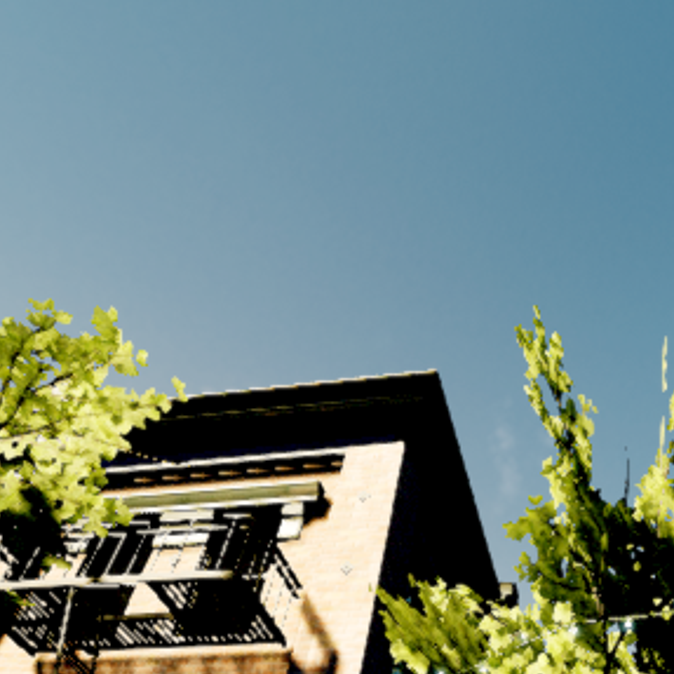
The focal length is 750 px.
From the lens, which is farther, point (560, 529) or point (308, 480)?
point (308, 480)

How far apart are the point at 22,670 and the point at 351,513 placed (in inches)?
172

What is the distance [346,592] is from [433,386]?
3420 millimetres

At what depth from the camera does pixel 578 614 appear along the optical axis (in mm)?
5707

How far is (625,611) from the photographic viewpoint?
552 centimetres

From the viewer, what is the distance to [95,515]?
5.97 m

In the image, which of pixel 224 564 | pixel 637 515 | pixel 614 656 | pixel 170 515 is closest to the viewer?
pixel 614 656

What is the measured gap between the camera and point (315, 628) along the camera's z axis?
823 cm

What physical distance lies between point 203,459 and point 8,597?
443cm

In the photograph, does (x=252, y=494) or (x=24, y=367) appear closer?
(x=24, y=367)

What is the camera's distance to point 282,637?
8.43 metres

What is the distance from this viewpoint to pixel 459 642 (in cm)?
616

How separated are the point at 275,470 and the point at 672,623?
6.61 metres

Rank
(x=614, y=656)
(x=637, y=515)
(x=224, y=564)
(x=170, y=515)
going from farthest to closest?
(x=170, y=515), (x=224, y=564), (x=637, y=515), (x=614, y=656)

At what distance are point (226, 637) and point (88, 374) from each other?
4.33 metres

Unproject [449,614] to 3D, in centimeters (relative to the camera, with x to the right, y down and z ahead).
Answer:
(96, 240, 610)

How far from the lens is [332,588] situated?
8.62 meters

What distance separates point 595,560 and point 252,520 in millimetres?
4126

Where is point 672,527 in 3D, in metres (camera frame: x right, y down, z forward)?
(2.90, 1.65, 5.95)

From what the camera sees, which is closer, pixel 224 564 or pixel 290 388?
pixel 224 564

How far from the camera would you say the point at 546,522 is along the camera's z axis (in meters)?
5.68

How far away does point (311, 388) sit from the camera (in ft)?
37.0

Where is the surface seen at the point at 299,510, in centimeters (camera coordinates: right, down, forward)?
(-46, 237, 1001)
